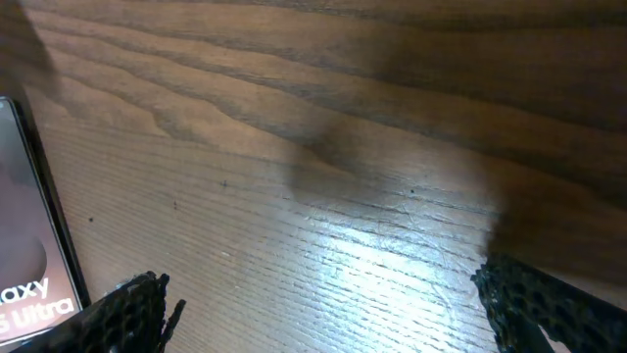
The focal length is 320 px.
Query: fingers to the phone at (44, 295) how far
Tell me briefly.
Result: The phone at (44, 295) lies roughly 22.9 cm from the fingertips.
